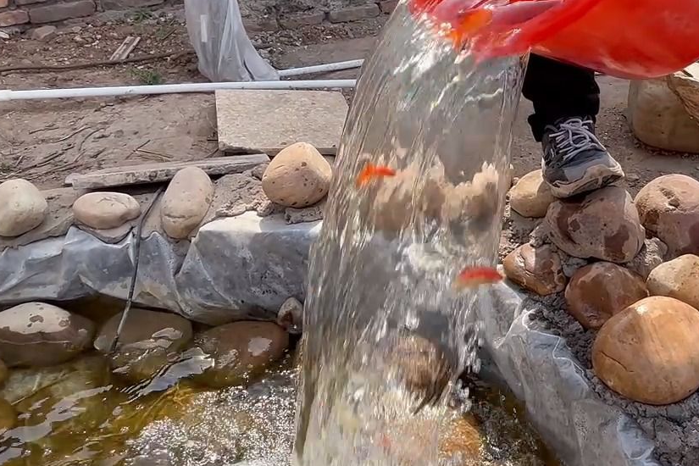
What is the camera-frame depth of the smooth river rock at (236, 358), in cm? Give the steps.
Opposite edges: (195, 341), (289, 341)
Real span across the line of sight ≈ 27.0 cm
Span in pixels = 289 - 195 = 94 px
Focal length ≈ 750 px
Depth = focal length × real span / span in pixels = 750 × 27.0 / 94 = 215.4 cm
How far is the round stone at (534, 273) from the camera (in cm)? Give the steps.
Opposite edges: (503, 269), (562, 269)
Real span across the line of sight ≈ 14.9 cm
Span in pixels = 562 - 503 = 59 px
Depth = focal length × real span / span in pixels = 750 × 14.9 / 59 = 189.4 cm
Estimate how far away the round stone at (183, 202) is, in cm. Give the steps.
Opposite edges: (202, 169), (168, 237)
Real span across the line of sight ≈ 22.7 cm
Span in pixels = √((202 - 168)² + (237 - 169)²) = 76 px
Depth = focal length × real span / span in pixels = 750 × 22.7 / 76 = 224.0 cm
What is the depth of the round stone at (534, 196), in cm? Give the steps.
Opposite edges: (520, 177), (539, 218)
Real span across the line of sight ≈ 13.0 cm
Span in pixels = √((539 - 520)² + (218 - 177)²) = 45 px
Depth = focal length × real span / span in pixels = 750 × 13.0 / 45 = 216.7 cm
